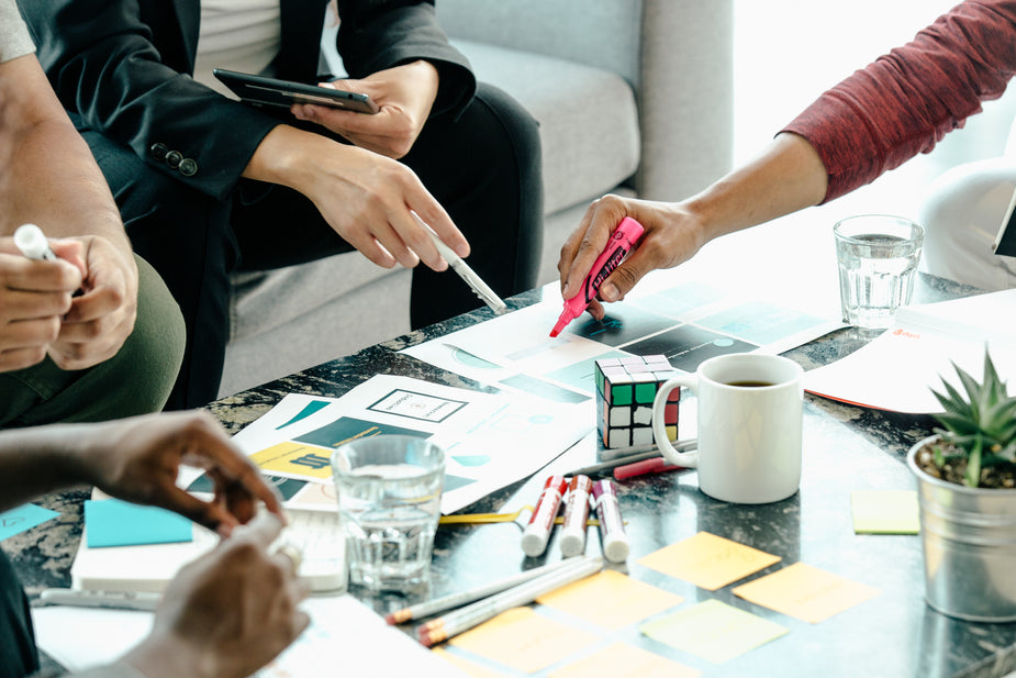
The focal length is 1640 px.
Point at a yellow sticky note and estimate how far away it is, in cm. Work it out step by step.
Pixel: (714, 631)
Opposite edges: (640, 629), (788, 632)
Span in pixels = sqrt((788 - 640)**2 + (632 - 629)**2) = 148 px
Physical span ~ 9.8 cm
Depth = focal length * physical span / span in pixels = 1640 * 9.8 / 148 = 108.6 cm
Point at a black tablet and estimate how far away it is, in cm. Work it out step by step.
Pixel: (291, 92)
Opposite edges: (212, 73), (377, 106)
Span in pixels = sqrt((377 - 212)**2 + (106 - 73)**2) = 168 px
Physical span ~ 16.7 cm
Depth = focal length * physical span / span in pixels = 1640 * 16.7 / 168 = 163.0 cm
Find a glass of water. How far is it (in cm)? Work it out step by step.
Pixel: (389, 509)
Opposite edges: (388, 435), (391, 590)
Span in pixels = sqrt((391 - 388)**2 + (590 - 435)**2) = 155 px
Physical span ~ 10.8 cm
Depth = focal length * physical span / span in pixels = 1640 * 10.8 / 155 = 114.3 cm
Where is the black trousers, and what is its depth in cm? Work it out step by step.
Pixel: (259, 219)
Opposite edges: (141, 255), (539, 189)
Span in pixels = sqrt((539 - 141)**2 + (255 - 189)**2) = 403 px
Physical span ~ 47.3 cm
Depth = focal length * physical span / span in pixels = 1640 * 47.3 / 403 = 192.5 cm
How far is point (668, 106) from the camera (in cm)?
269.8
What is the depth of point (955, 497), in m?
1.060
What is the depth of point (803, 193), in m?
1.676
